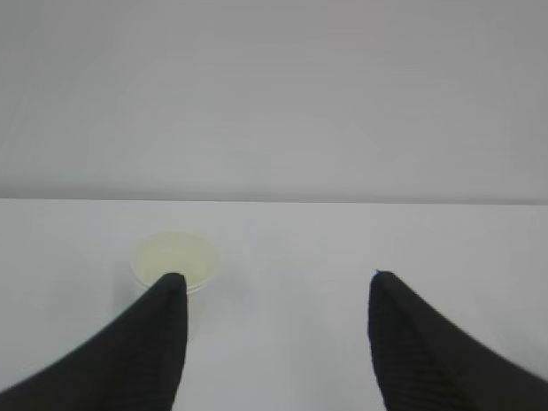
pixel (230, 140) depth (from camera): 547 mm
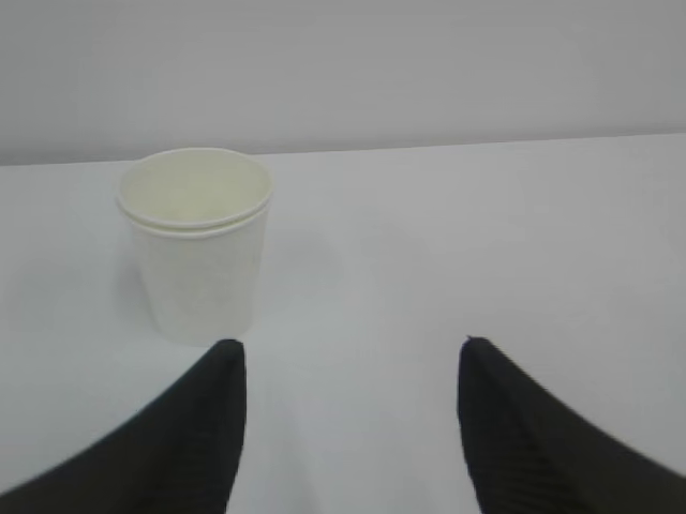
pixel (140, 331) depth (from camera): 293 mm
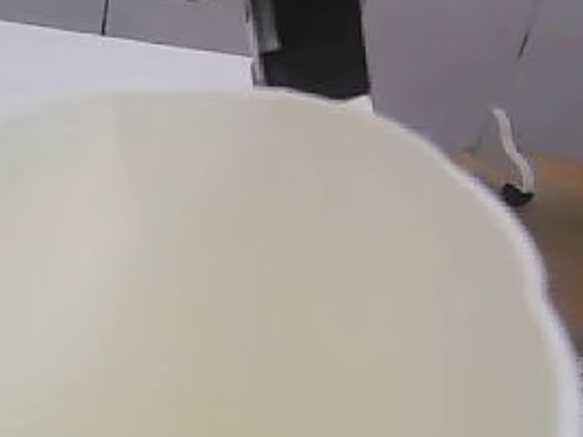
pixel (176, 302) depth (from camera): 122 mm
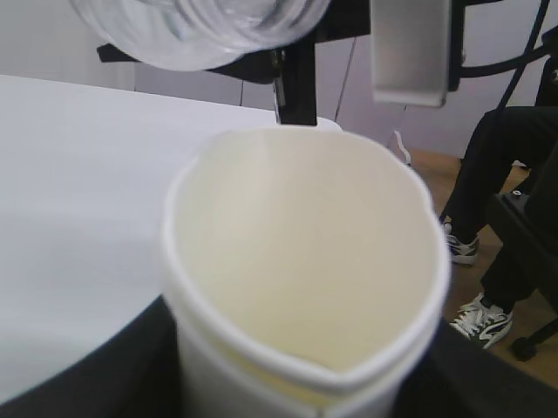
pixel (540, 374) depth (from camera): 1093 mm
